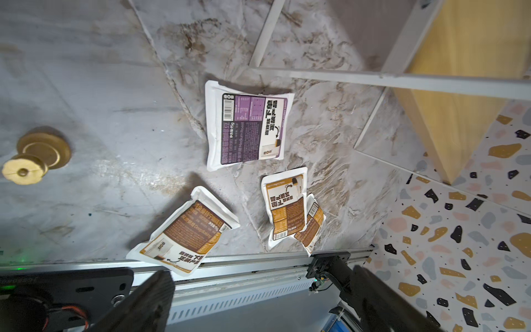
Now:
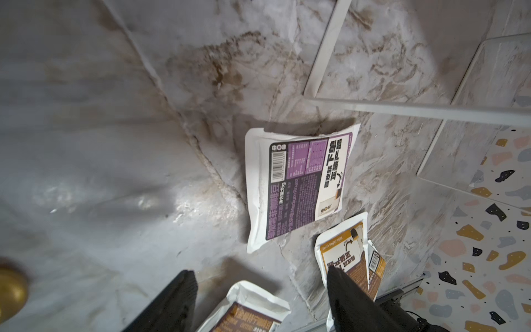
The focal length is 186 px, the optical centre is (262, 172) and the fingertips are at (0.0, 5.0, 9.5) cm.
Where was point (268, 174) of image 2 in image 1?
[221, 114]
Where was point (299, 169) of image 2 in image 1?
[244, 116]
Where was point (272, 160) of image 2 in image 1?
[224, 104]
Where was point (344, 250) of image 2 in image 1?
[284, 190]
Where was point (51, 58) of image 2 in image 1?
[94, 19]
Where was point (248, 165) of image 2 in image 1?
[207, 105]
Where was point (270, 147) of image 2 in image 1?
[222, 95]
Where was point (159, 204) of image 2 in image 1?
[148, 121]
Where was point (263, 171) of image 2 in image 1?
[218, 111]
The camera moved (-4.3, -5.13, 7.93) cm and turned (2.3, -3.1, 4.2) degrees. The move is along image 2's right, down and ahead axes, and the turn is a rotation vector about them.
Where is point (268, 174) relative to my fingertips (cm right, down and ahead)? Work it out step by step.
Match in image 1: (221, 114)
Lens distortion: small, but non-square pixels can throw off triangulation
Estimated depth ≈ 13.8 cm
Right of the camera = (x − centre x) × depth / focal length = (268 − 262) × 13.8 / 186 = 0.4 cm
Down from the camera = (y − centre y) × depth / focal length = (174 − 172) × 13.8 / 186 = 0.1 cm
From the fingertips = (right, down, depth) − fingertips = (0.4, 0.1, 13.8) − (0.0, 5.0, 9.5) = (0.4, -4.9, 4.3) cm
Between the fingers? no
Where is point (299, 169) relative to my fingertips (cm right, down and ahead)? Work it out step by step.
Match in image 1: (244, 116)
Lens distortion: small
With the camera's turn undone = (244, 116) rotated by (-2.3, 3.1, -4.2) degrees = (251, 125)
Parallax in x = 251 − 299 = -48 px
Pixels from centre = 251 − 262 = -11 px
Depth = (focal length × move right − pixels from centre × move ahead) / parallax = (186 × (-4.3) − (-11) × 7.93) / (-48) = (-799.8 − (-87.23)) / (-48) = -712.57 / (-48) = 14.8 cm
Right of the camera = (x − centre x) × depth / focal length = (299 − 262) × 14.8 / 186 = 2.9 cm
Down from the camera = (y − centre y) × depth / focal length = (169 − 172) × 14.8 / 186 = -0.2 cm
From the fingertips = (right, down, depth) − fingertips = (2.9, -0.2, 14.8) − (0.0, 5.0, 9.5) = (2.9, -5.2, 5.3) cm
Between the fingers? no
